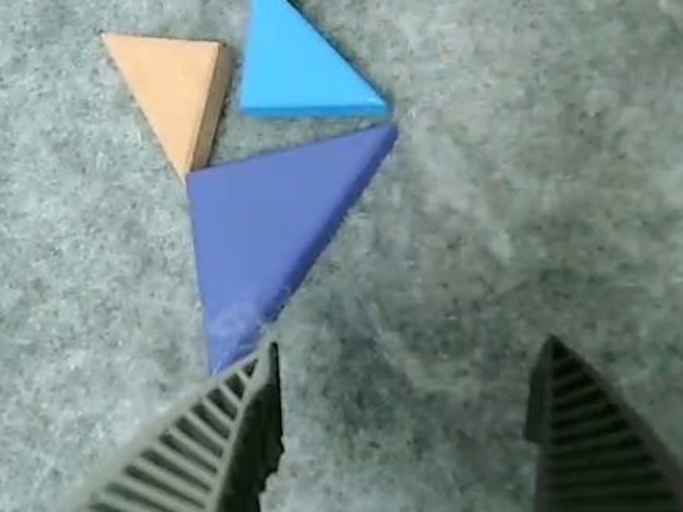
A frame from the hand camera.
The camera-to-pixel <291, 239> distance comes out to 13.3 centimetres.
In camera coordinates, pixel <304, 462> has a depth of 13.4 centimetres.
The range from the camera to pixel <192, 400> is 10.7 centimetres.
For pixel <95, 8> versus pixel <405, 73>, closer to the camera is pixel <405, 73>.
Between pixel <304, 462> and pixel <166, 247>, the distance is 5.2 centimetres.
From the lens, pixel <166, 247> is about 15.0 centimetres away.
